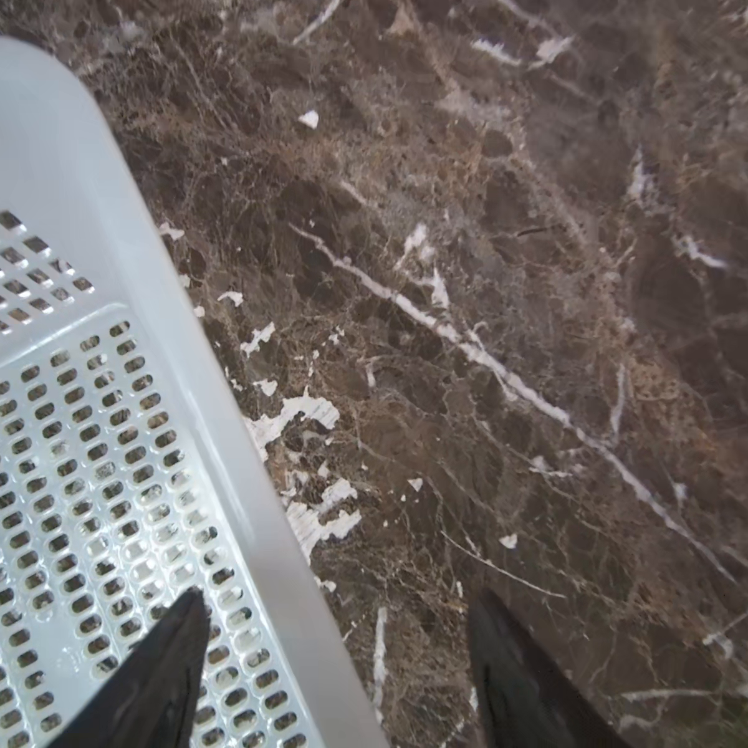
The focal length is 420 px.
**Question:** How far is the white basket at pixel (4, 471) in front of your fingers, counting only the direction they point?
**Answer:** about 0.104 meters

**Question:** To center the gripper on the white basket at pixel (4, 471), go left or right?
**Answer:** left

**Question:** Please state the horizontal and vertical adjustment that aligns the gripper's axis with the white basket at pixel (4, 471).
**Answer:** left by 0.161 meters; down by 0.045 meters

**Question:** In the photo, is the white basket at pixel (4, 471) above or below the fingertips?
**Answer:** above

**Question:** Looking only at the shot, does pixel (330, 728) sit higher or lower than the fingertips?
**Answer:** lower

